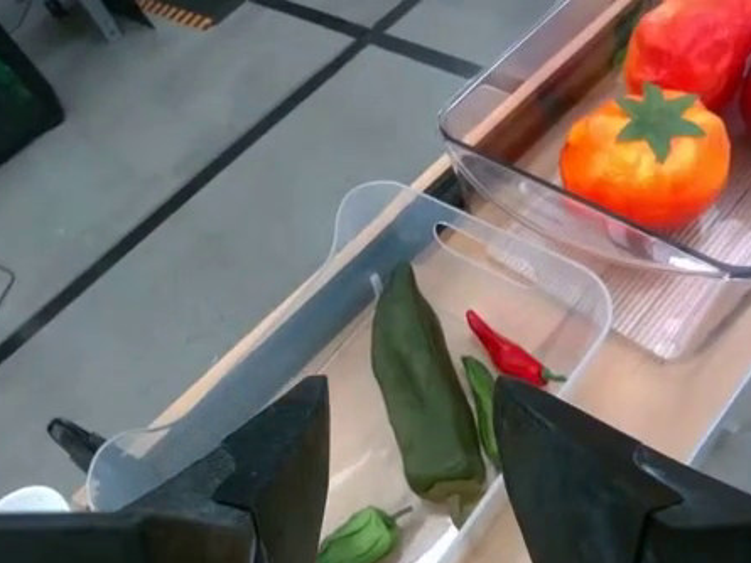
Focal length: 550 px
Tapping the green pepper @ (361,541) on its left side as the camera sees it: will that move the green pepper @ (361,541) away from the orange toy pepper @ (647,152)?
=> no
If this picture were rotated 90 degrees clockwise, which of the orange toy pepper @ (647,152) or the green pepper @ (361,541) would be further left?
=> the green pepper
Trimming the image upward from its lower edge, which of the orange toy pepper @ (647,152) or the green pepper @ (361,541) is the first to be trimmed off?
=> the green pepper
Consider two statements: the orange toy pepper @ (647,152) is to the right of the green pepper @ (361,541), and the orange toy pepper @ (647,152) is to the left of the green pepper @ (361,541). Which statement holds, the first claim or the second claim?
=> the first claim
